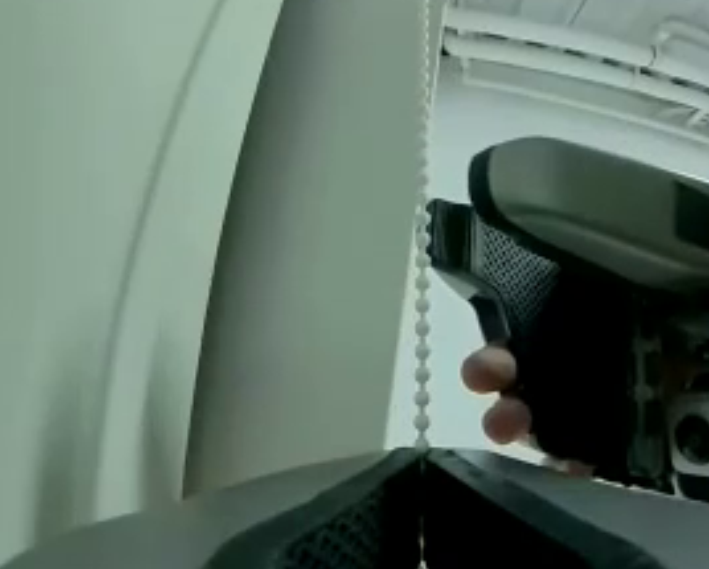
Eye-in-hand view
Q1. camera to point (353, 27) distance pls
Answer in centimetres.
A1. 22.2cm

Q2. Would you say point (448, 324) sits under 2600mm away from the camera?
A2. yes

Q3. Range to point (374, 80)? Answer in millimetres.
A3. 216mm

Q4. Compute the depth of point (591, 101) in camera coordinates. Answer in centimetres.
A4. 170.7cm

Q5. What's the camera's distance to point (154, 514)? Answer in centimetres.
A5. 8.0cm

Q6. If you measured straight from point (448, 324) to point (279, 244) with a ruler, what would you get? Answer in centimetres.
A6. 148.2cm

